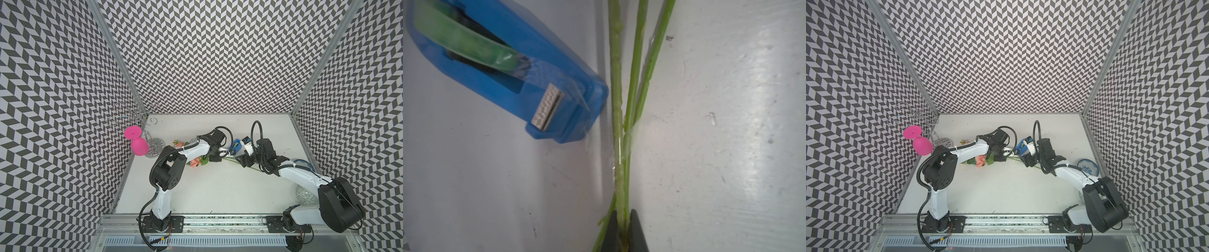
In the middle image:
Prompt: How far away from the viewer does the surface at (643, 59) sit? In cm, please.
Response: Approximately 9.6 cm.

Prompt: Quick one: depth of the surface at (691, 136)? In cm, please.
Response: I'd estimate 9.7 cm.

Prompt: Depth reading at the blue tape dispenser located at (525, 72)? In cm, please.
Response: I'd say 7.7 cm.

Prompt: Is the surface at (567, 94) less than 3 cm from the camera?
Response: No

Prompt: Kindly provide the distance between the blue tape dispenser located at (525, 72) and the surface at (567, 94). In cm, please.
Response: About 2.5 cm, straight-line.

